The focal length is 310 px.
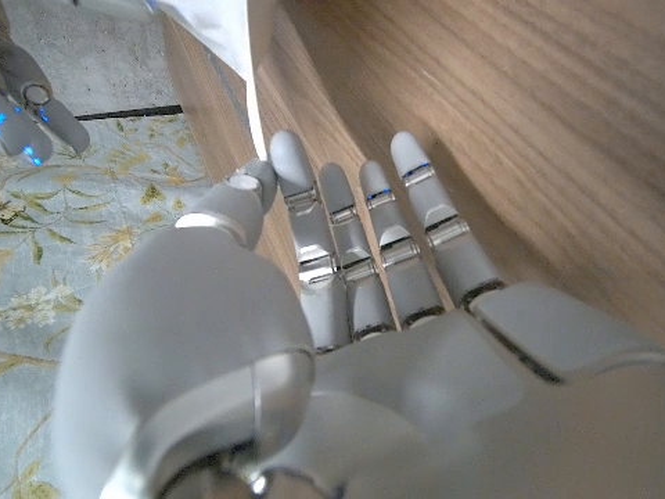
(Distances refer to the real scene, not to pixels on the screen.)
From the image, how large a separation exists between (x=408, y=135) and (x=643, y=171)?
0.086 meters

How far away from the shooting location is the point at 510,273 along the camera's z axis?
15.9 centimetres

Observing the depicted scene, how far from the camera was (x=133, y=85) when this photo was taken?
2.678ft

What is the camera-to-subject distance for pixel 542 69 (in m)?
0.131

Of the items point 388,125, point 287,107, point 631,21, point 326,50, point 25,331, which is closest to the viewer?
point 631,21

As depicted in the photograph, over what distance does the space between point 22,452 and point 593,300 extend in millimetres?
550

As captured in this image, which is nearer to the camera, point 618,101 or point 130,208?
point 618,101

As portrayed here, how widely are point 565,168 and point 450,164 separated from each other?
56 mm

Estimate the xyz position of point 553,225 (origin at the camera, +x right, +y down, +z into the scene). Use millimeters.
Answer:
(99, -10, 138)

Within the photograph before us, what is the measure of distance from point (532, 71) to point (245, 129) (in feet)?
1.243

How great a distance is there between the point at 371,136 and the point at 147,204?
0.574m

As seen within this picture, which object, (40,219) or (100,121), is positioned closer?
(40,219)

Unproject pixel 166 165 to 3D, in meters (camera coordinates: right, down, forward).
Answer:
(-0.379, -0.176, 0.712)

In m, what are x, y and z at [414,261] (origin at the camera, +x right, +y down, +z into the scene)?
(0.032, 0.004, 0.119)

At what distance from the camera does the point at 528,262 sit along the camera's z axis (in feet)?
0.494

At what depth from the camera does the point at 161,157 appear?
724 mm

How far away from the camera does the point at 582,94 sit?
12.1 centimetres

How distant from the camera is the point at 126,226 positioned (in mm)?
588

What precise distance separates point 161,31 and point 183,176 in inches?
15.40

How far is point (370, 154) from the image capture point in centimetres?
23.1

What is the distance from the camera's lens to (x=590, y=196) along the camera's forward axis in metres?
0.125

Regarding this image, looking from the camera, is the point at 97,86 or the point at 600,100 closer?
the point at 600,100

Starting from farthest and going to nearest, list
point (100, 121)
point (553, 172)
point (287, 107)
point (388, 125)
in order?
point (100, 121)
point (287, 107)
point (388, 125)
point (553, 172)
